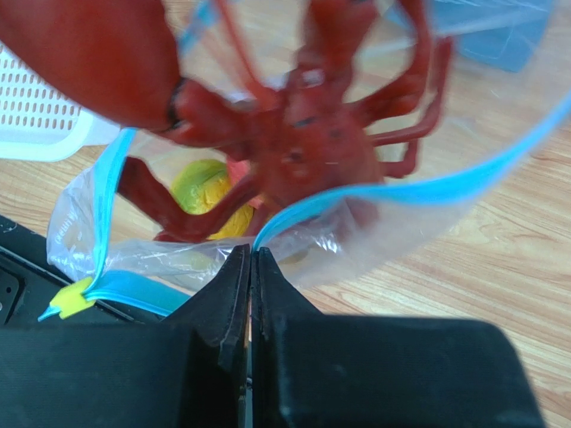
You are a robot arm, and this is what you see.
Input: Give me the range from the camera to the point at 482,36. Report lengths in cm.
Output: It's roughly 30.2 centimetres from the lens.
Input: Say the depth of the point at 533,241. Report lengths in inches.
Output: Somewhere near 13.3 inches.
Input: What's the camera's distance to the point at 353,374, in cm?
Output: It's 3.2 centimetres away.
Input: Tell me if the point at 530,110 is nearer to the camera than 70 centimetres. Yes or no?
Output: Yes.
